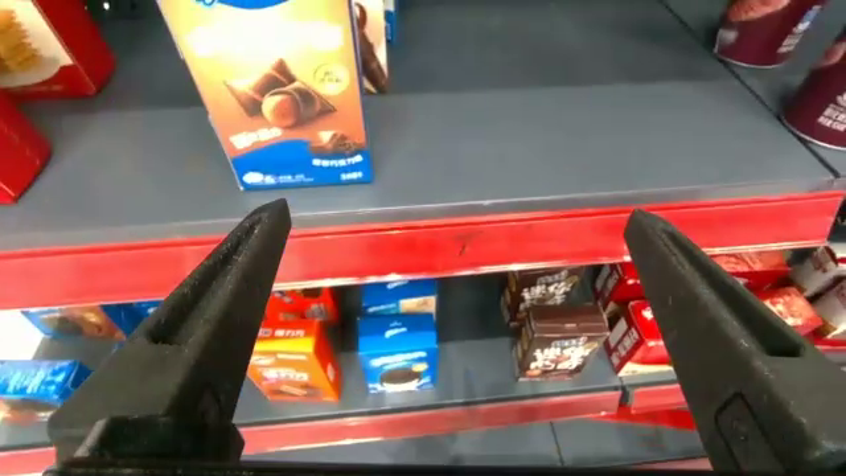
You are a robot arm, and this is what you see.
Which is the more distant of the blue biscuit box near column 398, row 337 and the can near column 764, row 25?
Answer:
the blue biscuit box
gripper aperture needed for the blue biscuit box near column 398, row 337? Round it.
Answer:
roughly 0.10 m
